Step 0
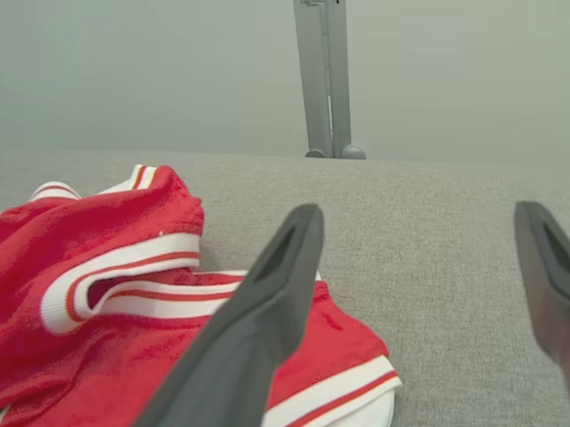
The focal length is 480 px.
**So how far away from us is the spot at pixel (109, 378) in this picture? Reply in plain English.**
The depth of the spot at pixel (109, 378) is 22.5 centimeters.

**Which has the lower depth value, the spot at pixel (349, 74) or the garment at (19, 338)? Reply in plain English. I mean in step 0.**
The nearer to the camera, of the spot at pixel (349, 74) and the garment at (19, 338), is the garment at (19, 338).

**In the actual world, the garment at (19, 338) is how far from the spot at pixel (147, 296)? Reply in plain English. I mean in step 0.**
The straight-line distance between the garment at (19, 338) and the spot at pixel (147, 296) is 5.1 centimeters.

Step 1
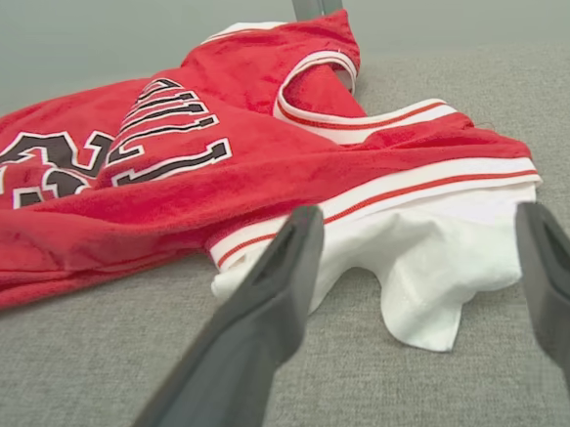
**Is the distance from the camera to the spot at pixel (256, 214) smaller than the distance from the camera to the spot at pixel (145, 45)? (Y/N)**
Y

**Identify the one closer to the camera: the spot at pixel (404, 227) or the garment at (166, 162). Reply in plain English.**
Between the spot at pixel (404, 227) and the garment at (166, 162), the one closer to the camera is the spot at pixel (404, 227).

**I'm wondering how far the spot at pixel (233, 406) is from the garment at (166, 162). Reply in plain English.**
A straight line from the garment at (166, 162) to the spot at pixel (233, 406) would be 20.7 centimeters long.

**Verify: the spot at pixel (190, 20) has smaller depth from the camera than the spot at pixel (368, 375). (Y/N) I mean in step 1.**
N

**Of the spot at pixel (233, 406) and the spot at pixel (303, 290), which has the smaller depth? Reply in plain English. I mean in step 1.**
Comparing how far the spot at pixel (233, 406) and the spot at pixel (303, 290) are from the camera, the nearer is the spot at pixel (233, 406).

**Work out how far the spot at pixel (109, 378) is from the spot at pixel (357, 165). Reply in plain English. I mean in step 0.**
Between the spot at pixel (109, 378) and the spot at pixel (357, 165), the distance is 29.2 centimeters.

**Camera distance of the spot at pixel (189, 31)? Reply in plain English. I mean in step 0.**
The scene depth at the spot at pixel (189, 31) is 75.7 centimeters.

